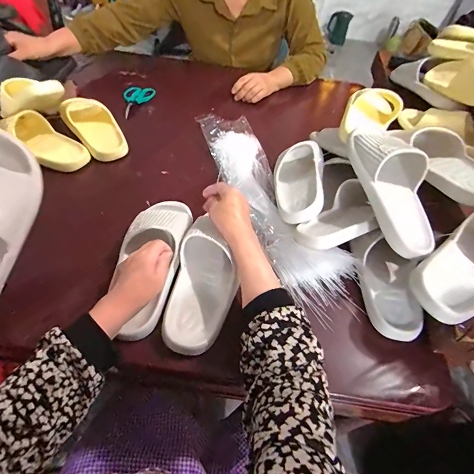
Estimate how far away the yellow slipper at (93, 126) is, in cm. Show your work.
Edges: (71, 98), (121, 158)
Real size across the line of sight ≈ 18.7 cm
Size in pixels = √((121 - 71)² + (158 - 98)²) = 78 px
Focal length ≈ 310 px
Depth = focal length × real size / size in pixels = 310 × 18.7 / 78 = 74.3 cm
